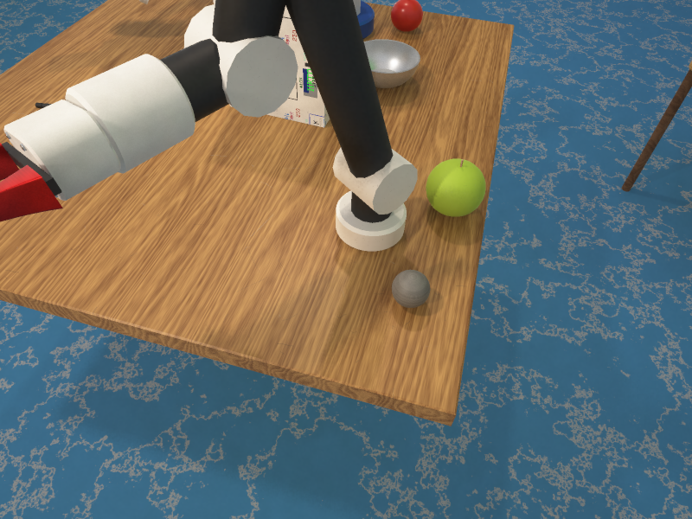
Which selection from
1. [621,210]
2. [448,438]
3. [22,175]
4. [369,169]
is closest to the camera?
[22,175]

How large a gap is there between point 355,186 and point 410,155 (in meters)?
0.22

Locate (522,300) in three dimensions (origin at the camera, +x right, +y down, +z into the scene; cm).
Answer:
(48.8, 11.4, 141.3)

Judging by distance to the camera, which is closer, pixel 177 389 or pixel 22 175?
pixel 22 175

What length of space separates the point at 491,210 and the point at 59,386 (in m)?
1.31

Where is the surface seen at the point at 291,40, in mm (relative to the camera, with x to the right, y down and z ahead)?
(-77, -306, 711)

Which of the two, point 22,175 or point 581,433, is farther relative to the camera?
point 581,433

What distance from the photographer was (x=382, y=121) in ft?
1.68

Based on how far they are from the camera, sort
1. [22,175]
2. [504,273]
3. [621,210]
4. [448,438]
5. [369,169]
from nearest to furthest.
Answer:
[22,175] → [369,169] → [448,438] → [504,273] → [621,210]

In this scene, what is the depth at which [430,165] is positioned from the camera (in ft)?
2.45

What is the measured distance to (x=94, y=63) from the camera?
0.91 m

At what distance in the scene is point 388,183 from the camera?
55.7 cm

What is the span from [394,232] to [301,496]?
2.313 feet

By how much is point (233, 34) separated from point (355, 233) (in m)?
0.28

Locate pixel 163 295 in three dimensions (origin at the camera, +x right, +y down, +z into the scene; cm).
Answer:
(-20.8, 4.1, 57.9)

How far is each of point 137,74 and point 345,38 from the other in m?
0.16

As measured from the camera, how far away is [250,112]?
0.42 meters

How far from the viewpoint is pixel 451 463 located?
3.658ft

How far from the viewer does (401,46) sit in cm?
90.0

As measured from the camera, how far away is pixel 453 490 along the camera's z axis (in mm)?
1078

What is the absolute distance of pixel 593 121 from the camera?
200.2 cm

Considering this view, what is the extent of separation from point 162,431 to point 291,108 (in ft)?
2.56
